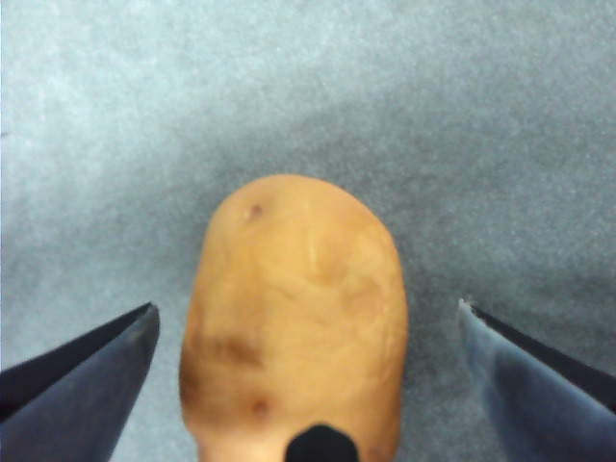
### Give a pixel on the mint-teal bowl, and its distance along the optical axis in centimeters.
I can't find the mint-teal bowl in this picture.

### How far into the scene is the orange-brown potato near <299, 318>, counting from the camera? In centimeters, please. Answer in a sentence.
It's about 9.6 cm away.

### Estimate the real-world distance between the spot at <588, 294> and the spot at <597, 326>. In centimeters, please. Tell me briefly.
Somewhere around 1.0 cm.

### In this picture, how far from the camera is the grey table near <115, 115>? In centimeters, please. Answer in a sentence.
The depth is 16.9 cm.

